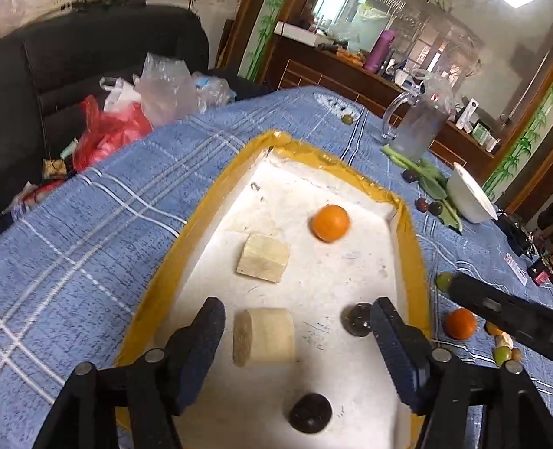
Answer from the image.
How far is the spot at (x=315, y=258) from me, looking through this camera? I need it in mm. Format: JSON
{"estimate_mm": 240}
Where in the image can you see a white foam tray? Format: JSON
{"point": [413, 269]}
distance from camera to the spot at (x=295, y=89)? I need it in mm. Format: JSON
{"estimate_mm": 567}
